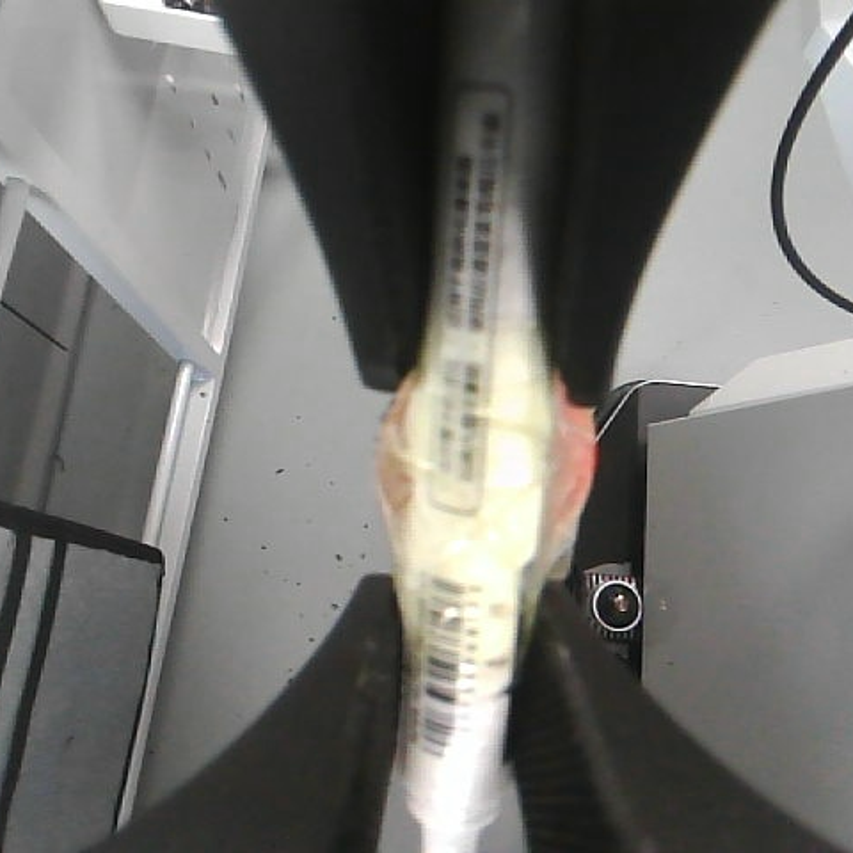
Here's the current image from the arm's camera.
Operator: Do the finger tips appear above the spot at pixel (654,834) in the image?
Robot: yes
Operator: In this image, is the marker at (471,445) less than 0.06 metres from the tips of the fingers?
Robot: yes
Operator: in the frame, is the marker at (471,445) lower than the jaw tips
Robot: no
